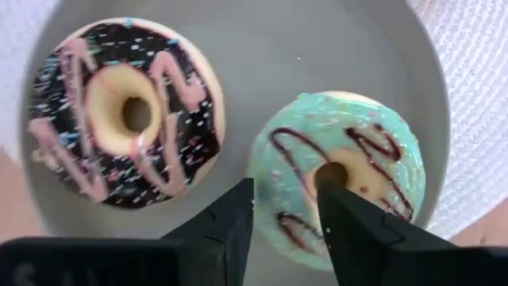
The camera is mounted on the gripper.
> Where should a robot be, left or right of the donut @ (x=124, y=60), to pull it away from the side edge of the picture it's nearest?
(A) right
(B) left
A
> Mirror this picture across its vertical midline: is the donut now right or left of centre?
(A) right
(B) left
A
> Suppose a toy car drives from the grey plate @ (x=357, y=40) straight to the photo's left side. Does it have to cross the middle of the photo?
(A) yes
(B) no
A
